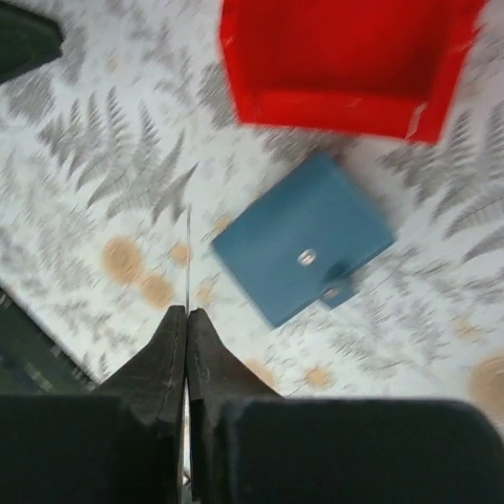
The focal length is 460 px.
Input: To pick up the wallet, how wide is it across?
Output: 0.102 metres
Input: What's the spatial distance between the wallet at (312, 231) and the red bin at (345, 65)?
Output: 0.108 metres
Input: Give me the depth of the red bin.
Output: 0.289 metres
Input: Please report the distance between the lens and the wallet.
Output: 0.299 metres
